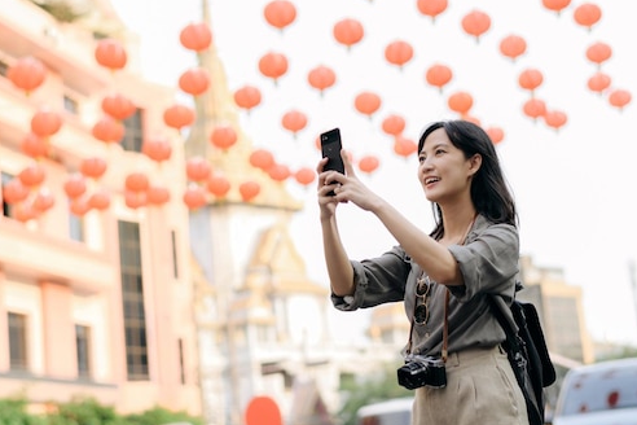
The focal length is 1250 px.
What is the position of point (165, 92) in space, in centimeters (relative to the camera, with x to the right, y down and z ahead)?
(-491, -383, 3982)

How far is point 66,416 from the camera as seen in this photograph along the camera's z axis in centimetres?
3011

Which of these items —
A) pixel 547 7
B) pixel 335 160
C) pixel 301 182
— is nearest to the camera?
pixel 335 160

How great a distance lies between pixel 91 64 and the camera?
34035 millimetres

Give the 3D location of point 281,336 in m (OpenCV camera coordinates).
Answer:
(-2.33, 7.82, 79.03)

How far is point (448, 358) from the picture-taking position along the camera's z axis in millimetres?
3304

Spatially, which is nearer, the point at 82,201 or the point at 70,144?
the point at 82,201

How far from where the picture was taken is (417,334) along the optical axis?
343cm

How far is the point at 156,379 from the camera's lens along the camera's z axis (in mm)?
37572

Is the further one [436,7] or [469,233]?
[436,7]

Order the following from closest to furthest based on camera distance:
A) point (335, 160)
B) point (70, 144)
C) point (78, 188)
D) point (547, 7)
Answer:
1. point (335, 160)
2. point (547, 7)
3. point (78, 188)
4. point (70, 144)

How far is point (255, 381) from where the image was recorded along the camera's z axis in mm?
74894

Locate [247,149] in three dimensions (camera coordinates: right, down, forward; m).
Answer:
(-4.39, -3.91, 77.59)

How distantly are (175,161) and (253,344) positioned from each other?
120ft

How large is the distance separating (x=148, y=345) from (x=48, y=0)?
10.7 metres

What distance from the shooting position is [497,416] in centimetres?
321

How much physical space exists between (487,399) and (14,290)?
28.5 meters

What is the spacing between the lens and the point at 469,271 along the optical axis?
319 cm

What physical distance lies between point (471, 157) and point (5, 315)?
90.4 ft

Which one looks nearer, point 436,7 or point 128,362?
point 436,7

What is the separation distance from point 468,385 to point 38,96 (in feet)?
98.9

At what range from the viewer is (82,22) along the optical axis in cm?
3638

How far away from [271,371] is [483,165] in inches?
2771
